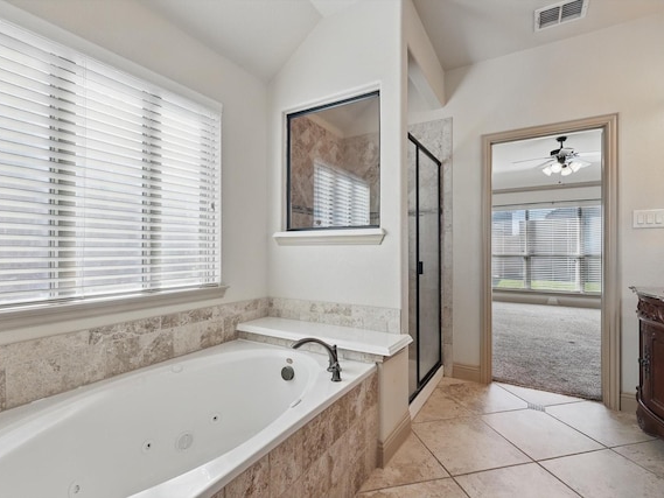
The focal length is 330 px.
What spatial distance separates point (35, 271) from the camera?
134cm

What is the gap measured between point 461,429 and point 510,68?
2731mm

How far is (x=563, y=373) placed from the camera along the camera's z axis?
9.29 feet

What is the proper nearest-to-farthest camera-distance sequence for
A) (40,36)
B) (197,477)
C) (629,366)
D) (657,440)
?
(197,477), (40,36), (657,440), (629,366)

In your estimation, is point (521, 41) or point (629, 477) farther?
point (521, 41)

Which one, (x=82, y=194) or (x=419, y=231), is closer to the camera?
(x=82, y=194)

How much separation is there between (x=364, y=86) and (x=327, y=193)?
0.71 m

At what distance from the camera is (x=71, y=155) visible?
56.7 inches

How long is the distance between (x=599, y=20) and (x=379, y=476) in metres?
3.21

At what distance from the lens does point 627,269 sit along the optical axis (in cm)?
220

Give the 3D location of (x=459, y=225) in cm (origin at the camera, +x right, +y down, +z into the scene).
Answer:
(110, -20, 280)

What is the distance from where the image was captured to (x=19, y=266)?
1.29 m

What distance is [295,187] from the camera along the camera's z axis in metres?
2.40

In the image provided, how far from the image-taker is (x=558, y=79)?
2.44m

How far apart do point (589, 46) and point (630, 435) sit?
103 inches

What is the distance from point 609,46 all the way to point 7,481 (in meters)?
3.87

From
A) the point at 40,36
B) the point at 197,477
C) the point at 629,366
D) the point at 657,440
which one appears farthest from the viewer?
the point at 629,366

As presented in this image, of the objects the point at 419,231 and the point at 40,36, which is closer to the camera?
the point at 40,36

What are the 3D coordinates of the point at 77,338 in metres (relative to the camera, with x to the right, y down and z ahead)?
(-1.12, 0.39, 1.45)

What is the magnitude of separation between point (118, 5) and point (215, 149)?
2.60ft

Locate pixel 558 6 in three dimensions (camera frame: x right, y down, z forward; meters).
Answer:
(1.49, -1.59, 2.11)

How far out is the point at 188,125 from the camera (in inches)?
76.5

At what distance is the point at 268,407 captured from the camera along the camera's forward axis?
1800 mm
